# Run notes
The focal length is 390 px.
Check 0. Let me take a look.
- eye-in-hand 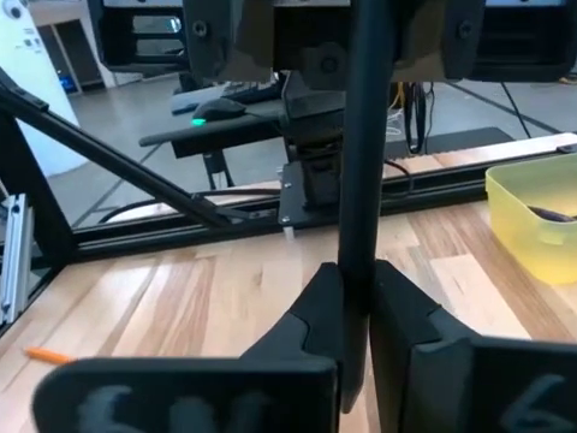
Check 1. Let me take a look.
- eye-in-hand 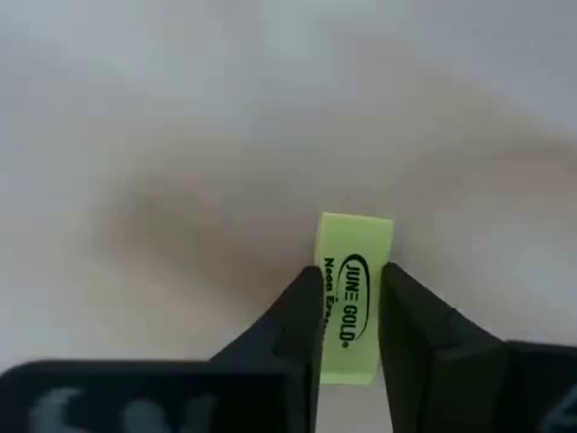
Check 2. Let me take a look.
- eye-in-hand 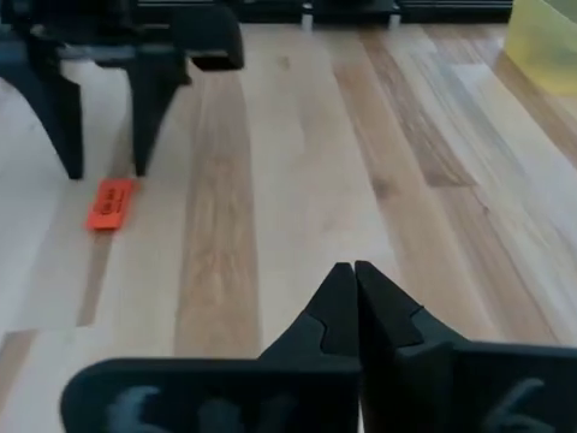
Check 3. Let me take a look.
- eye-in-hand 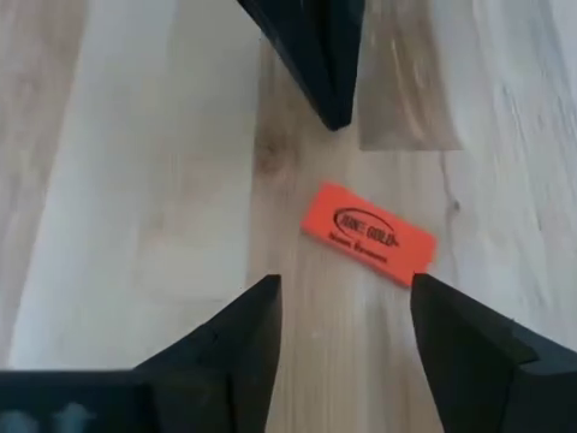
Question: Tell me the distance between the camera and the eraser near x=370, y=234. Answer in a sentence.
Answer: The eraser near x=370, y=234 appears at a camera distance of 5.5 inches.

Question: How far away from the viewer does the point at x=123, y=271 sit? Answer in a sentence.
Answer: The point at x=123, y=271 lies at roughly 5.9 inches from the camera.

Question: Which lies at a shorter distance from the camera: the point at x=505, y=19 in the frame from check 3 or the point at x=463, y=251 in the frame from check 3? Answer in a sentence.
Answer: Of the point at x=505, y=19 in the frame from check 3 and the point at x=463, y=251 in the frame from check 3, the camera is closer to the point at x=463, y=251 in the frame from check 3.

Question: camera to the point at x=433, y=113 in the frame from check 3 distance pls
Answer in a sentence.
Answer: The photo places the point at x=433, y=113 in the frame from check 3 at a depth of 6.0 inches.

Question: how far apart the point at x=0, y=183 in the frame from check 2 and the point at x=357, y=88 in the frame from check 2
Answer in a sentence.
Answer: In the real scene, the point at x=0, y=183 in the frame from check 2 and the point at x=357, y=88 in the frame from check 2 are separated by 12.1 inches, point to point.

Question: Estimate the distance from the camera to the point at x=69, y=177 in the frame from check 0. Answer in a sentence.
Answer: The photo places the point at x=69, y=177 in the frame from check 0 at a depth of 137.0 inches.

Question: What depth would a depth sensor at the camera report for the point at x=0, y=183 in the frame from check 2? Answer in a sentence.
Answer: Seen from the camera, the point at x=0, y=183 in the frame from check 2 lies at a depth of 11.3 inches.

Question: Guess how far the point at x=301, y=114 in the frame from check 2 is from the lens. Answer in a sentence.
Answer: The depth at the point at x=301, y=114 in the frame from check 2 is 13.8 inches.

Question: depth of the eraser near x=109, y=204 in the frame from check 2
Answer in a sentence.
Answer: The eraser near x=109, y=204 in the frame from check 2 lies at roughly 10.5 inches from the camera.

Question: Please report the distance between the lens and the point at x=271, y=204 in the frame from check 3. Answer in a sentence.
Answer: The camera's distance to the point at x=271, y=204 in the frame from check 3 comes out to 5.9 inches.

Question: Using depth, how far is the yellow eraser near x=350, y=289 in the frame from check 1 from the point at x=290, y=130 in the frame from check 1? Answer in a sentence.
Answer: Taking depth into account, the yellow eraser near x=350, y=289 in the frame from check 1 and the point at x=290, y=130 in the frame from check 1 are 1.9 inches apart.

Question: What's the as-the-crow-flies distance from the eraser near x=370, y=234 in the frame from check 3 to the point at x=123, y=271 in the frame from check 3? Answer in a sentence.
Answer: The 3D distance between the eraser near x=370, y=234 in the frame from check 3 and the point at x=123, y=271 in the frame from check 3 comes to 3.7 inches.

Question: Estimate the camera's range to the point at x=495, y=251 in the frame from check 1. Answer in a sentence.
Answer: From where the picture was taken, the point at x=495, y=251 in the frame from check 1 is about 4.6 inches away.

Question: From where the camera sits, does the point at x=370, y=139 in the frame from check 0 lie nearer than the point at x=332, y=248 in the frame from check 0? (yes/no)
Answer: Yes

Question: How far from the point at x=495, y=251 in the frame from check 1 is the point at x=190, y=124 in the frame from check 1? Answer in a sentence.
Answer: distance from the point at x=190, y=124 in the frame from check 1 to the point at x=495, y=251 in the frame from check 1 is roughly 3.9 inches

